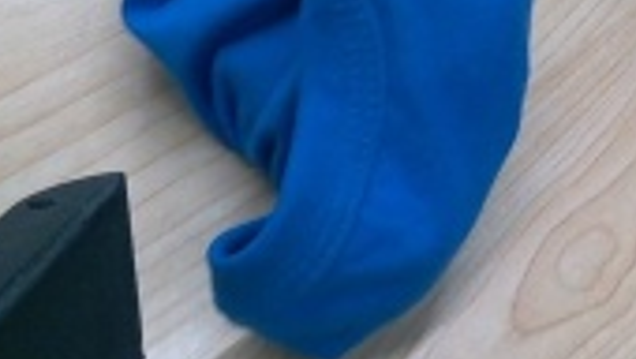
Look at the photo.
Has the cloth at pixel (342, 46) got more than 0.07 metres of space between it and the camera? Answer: Yes.
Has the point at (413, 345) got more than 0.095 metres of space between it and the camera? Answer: Yes.
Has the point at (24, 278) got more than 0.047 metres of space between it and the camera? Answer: Yes.
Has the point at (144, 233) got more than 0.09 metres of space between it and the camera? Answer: Yes.
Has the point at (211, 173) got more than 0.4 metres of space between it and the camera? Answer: No.
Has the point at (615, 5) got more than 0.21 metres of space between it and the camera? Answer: Yes.
